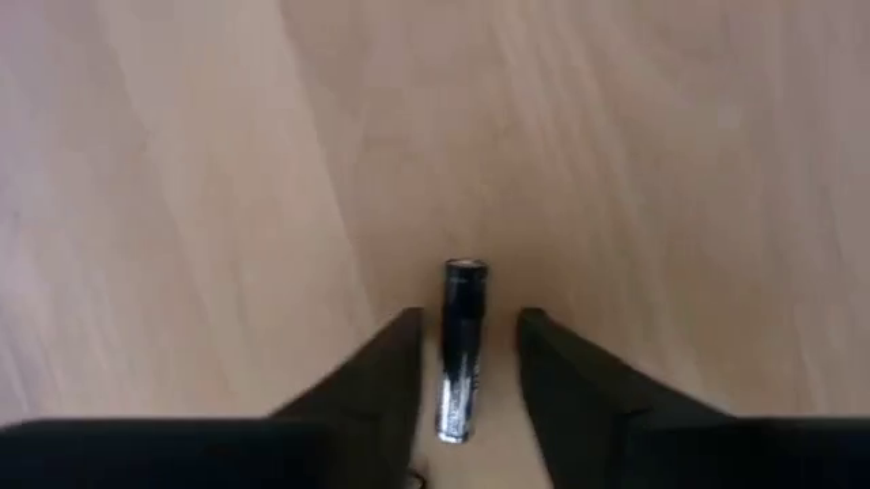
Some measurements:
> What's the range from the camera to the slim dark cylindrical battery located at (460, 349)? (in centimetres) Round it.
9
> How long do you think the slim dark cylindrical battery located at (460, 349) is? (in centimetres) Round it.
4
